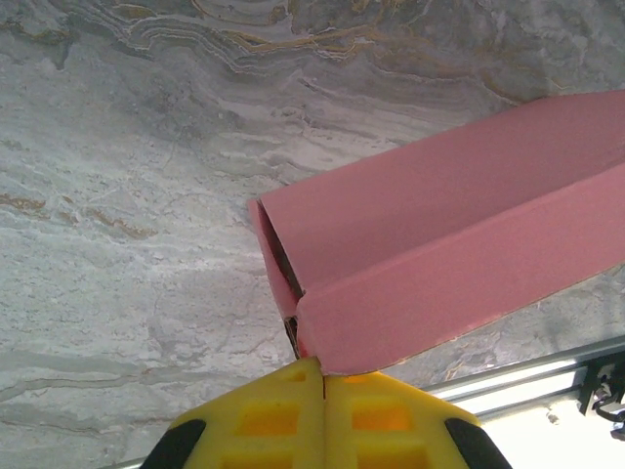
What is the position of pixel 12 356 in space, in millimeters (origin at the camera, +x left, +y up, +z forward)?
(174, -69, 217)

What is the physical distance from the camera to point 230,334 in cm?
24.9

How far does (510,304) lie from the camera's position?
90 mm

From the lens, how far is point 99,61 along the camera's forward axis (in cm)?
17.5

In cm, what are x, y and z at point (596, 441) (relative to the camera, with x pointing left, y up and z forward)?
(-30.9, -22.8, 42.0)

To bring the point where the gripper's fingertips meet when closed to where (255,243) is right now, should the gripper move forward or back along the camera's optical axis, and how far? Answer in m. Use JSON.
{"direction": "forward", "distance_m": 0.137}

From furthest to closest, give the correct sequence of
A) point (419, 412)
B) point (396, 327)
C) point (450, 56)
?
1. point (450, 56)
2. point (396, 327)
3. point (419, 412)

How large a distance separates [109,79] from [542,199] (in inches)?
7.37

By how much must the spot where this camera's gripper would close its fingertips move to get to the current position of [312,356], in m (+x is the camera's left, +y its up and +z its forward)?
(0.003, 0.007, -0.005)

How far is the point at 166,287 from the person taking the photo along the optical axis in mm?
226

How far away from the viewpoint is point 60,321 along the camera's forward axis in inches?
8.52

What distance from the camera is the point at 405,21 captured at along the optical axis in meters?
0.204

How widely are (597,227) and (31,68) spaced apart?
224 millimetres

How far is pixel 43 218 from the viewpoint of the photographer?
0.194m

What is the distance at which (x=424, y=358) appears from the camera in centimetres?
30.4

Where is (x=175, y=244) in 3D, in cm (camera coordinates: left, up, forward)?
(8.1, -0.5, 21.7)

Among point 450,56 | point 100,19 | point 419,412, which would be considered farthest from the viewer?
point 450,56

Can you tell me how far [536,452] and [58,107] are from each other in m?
0.507

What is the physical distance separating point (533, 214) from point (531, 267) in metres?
0.013

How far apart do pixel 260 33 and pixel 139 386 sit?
224 millimetres

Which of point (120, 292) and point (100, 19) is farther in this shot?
point (120, 292)

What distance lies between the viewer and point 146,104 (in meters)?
0.187

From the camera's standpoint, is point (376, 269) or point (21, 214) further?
point (21, 214)

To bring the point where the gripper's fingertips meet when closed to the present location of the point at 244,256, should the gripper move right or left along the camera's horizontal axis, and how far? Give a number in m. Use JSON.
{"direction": "left", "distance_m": 0.045}

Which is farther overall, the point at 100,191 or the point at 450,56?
the point at 450,56

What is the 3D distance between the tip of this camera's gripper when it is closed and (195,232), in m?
0.148

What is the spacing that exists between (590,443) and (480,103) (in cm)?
41.4
